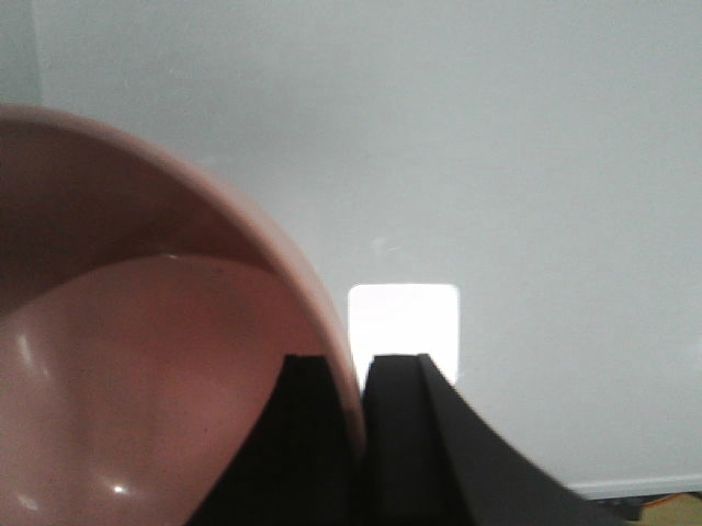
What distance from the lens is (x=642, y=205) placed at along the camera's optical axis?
29.4 cm

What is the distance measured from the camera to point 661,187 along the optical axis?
0.965ft

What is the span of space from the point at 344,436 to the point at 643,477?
29.6 centimetres

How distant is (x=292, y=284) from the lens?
10.43 inches

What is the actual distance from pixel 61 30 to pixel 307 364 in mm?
226

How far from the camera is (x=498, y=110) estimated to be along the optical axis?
281 mm

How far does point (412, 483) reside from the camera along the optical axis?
82 mm

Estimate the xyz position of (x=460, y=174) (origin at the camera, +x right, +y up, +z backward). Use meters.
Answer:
(0.059, 0.039, -0.283)

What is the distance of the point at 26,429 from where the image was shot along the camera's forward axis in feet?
0.532

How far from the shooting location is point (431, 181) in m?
0.281

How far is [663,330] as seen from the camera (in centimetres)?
30.3

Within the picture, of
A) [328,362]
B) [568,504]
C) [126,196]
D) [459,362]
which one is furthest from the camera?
[459,362]

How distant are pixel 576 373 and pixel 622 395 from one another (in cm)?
3.0

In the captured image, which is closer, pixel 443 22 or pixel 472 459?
pixel 472 459

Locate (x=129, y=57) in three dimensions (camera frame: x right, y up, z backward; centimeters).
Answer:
(-10.3, 9.1, -25.8)

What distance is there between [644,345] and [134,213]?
0.276 metres

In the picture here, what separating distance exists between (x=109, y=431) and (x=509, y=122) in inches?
9.06

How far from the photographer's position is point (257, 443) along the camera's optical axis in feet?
0.288

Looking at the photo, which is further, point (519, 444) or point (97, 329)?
point (519, 444)

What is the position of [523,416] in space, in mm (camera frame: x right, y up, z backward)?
(98, -93, -302)

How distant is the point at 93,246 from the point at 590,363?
10.23 inches

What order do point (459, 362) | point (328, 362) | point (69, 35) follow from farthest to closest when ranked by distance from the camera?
point (459, 362) → point (69, 35) → point (328, 362)

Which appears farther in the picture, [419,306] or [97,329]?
[419,306]
